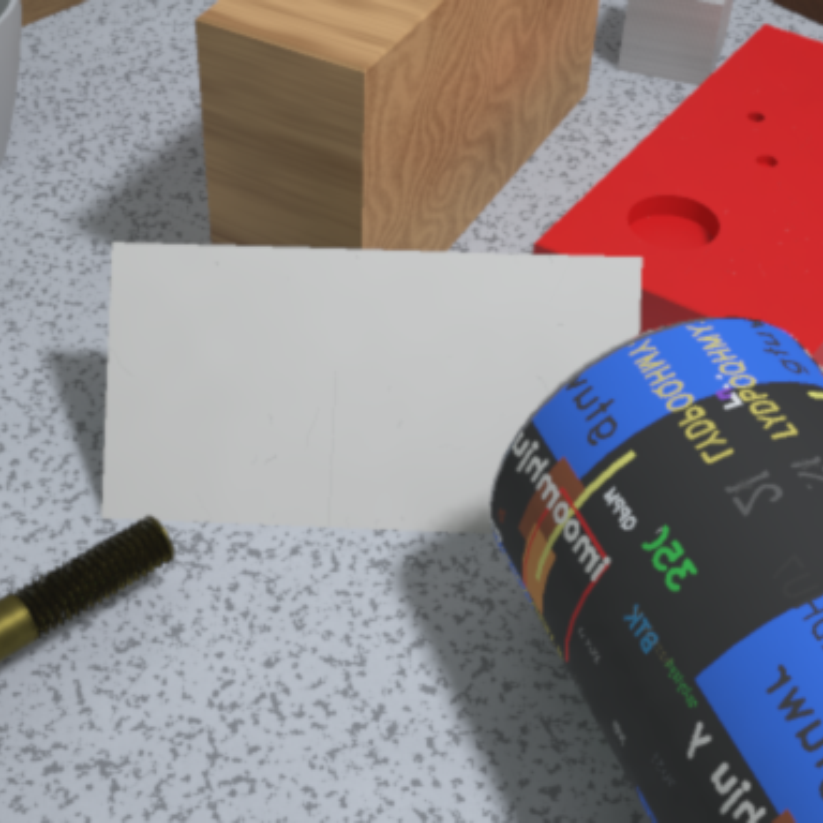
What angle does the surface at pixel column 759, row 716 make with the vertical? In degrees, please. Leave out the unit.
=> 44
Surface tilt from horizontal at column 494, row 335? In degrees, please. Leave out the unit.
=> 45
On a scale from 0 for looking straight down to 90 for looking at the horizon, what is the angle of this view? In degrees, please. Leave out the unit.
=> 46
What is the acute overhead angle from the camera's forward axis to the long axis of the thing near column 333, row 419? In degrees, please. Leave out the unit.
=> 89
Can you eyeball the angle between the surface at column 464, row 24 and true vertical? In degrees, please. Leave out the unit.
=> 0
